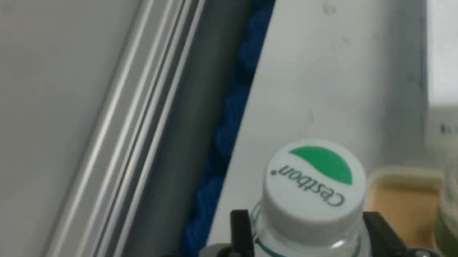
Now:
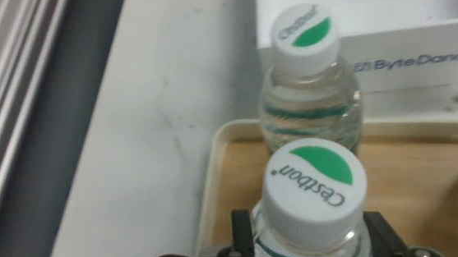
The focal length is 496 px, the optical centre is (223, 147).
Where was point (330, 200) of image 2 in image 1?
moved
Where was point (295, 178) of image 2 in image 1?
moved
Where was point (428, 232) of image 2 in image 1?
out of view
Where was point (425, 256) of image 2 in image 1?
on the gripper
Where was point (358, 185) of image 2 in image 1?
moved
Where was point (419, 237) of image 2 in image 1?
out of view
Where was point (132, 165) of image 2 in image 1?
hidden
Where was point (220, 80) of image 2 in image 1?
[370, 119]
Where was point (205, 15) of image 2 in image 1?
[355, 46]
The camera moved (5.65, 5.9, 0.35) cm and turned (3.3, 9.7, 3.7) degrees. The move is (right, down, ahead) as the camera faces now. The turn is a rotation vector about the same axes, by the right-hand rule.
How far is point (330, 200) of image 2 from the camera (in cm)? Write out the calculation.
Match in image 1: it moved, so can't triangulate
Depth by eye ≈ 14.9 cm
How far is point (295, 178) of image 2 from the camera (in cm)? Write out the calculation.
Match in image 1: it moved, so can't triangulate
Depth by eye ≈ 15.7 cm
